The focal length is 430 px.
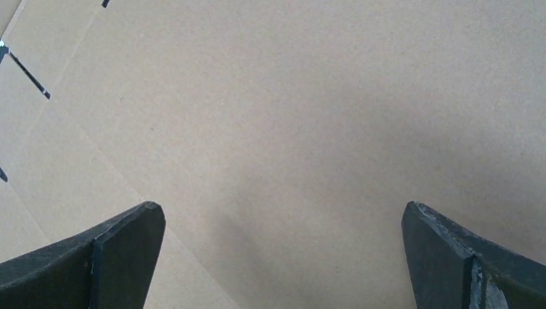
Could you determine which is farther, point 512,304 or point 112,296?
point 112,296

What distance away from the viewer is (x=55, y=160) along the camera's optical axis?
24.9 cm

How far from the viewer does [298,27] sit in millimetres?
183

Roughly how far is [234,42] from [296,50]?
3.3 cm

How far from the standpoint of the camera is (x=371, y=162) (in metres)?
0.160

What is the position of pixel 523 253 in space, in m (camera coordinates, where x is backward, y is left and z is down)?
(-0.132, -0.080, 0.032)

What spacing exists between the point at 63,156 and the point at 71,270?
0.171m

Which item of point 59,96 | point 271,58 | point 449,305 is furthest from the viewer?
point 59,96

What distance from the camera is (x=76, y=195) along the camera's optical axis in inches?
9.32

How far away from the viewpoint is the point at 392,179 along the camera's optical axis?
0.155 meters

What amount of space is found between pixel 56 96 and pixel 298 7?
155mm

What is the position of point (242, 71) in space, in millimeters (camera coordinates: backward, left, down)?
(-194, 13, -37)

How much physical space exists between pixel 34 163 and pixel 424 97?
22.0 cm

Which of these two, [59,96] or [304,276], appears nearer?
[304,276]

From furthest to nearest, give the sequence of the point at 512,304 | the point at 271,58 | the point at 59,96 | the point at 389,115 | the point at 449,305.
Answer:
1. the point at 59,96
2. the point at 271,58
3. the point at 389,115
4. the point at 449,305
5. the point at 512,304

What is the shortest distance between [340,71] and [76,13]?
17.1cm

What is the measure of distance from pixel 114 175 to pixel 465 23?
17.6 cm

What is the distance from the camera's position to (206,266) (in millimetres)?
190

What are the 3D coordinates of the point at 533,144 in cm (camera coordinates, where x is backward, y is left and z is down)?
(-13.4, -8.5, -0.3)

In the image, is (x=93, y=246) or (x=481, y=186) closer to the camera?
(x=93, y=246)

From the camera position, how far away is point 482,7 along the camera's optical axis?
14.8 centimetres

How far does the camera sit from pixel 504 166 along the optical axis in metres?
0.138

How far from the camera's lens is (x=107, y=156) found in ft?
0.752
